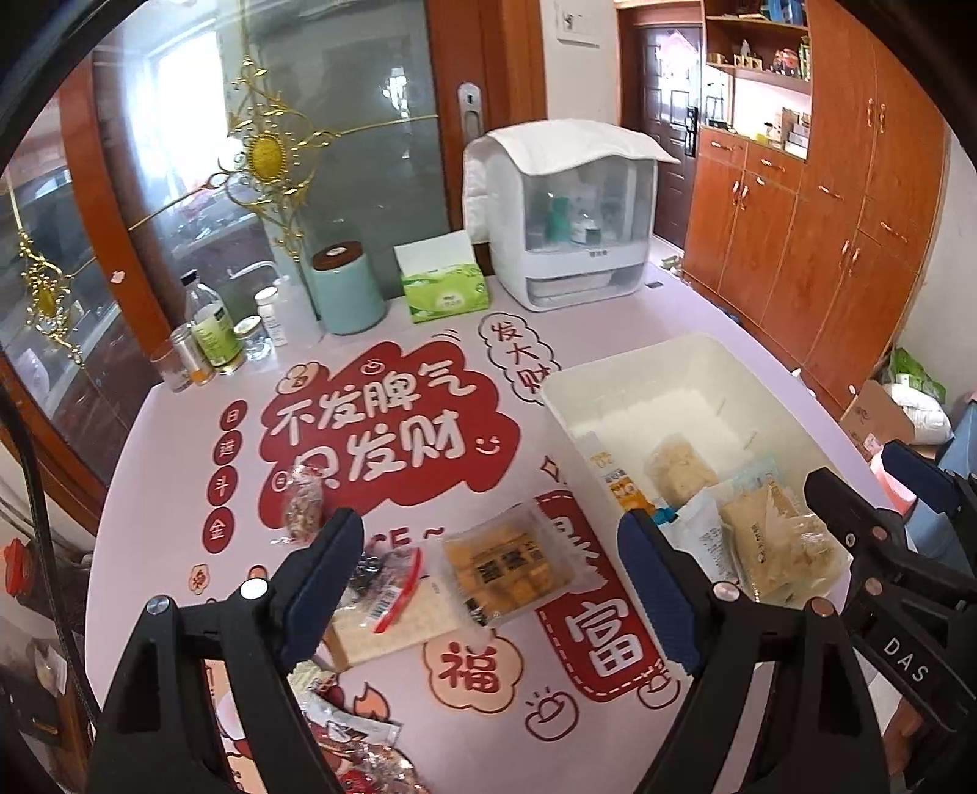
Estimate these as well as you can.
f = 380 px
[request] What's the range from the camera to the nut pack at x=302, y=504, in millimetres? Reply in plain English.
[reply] The nut pack at x=302, y=504 has a depth from the camera of 340 millimetres.
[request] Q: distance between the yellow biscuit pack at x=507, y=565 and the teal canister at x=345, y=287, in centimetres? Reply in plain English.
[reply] distance from the yellow biscuit pack at x=507, y=565 to the teal canister at x=345, y=287 is roughly 46.2 centimetres
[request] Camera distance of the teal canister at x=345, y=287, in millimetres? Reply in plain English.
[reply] The camera is separated from the teal canister at x=345, y=287 by 525 millimetres.
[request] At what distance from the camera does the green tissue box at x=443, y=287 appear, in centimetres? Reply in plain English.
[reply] The distance from the camera to the green tissue box at x=443, y=287 is 55.8 centimetres.
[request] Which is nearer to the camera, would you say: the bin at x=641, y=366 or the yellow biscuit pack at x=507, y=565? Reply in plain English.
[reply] Looking at the bin at x=641, y=366 and the yellow biscuit pack at x=507, y=565, the camera sits closer to the yellow biscuit pack.
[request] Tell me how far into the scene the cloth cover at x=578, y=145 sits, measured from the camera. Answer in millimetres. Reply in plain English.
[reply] Relative to the camera, the cloth cover at x=578, y=145 sits at a depth of 402 millimetres.
